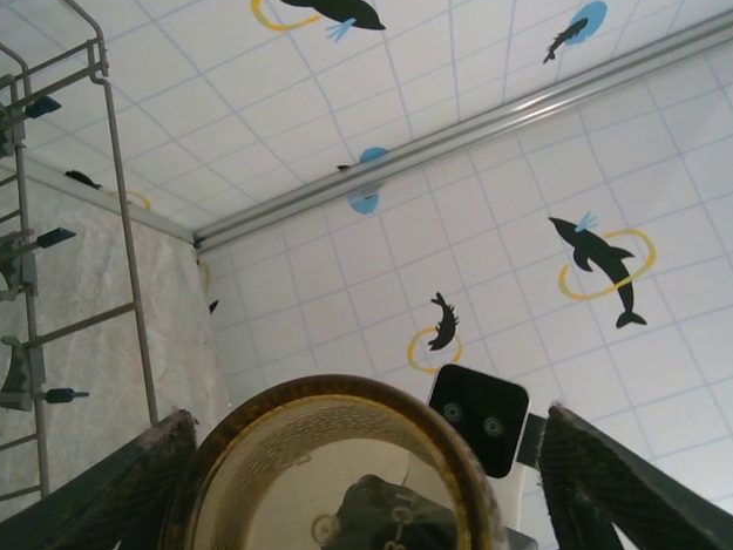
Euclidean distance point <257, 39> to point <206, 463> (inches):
17
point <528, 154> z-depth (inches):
27
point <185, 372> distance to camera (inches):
23
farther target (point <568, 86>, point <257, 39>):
point <568, 86>
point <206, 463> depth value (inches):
3
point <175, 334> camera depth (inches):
23
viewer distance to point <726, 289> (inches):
24
